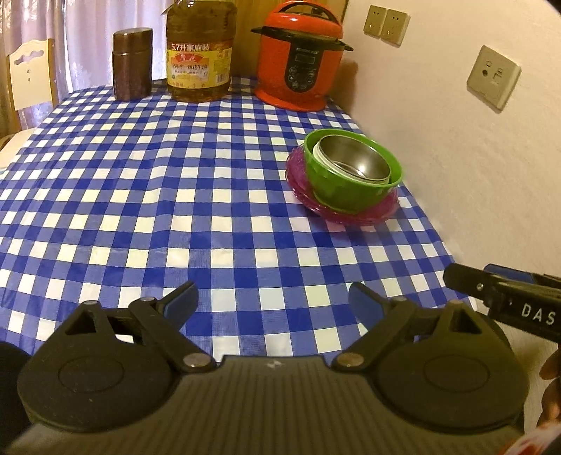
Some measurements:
the depth at the surface at [419, 331]? Report lengths in centimeters.
Answer:
I'd estimate 8.3 cm.
I need to know: is the surface at [304, 245] over 49 cm from the camera? True or false?
Answer:
false
How far away does the surface at [278, 222] sit from the point where this was shot? Report lengths in centimeters.
Answer:
About 37.4 cm.
What's the z-distance of the surface at [313, 161] from the camera? Report lengths in centimeters.
Answer:
32.5 cm, roughly.
checking depth order, the surface at [391, 126] or the surface at [165, 215] nearer the camera?
Answer:
Looks like the surface at [165, 215].
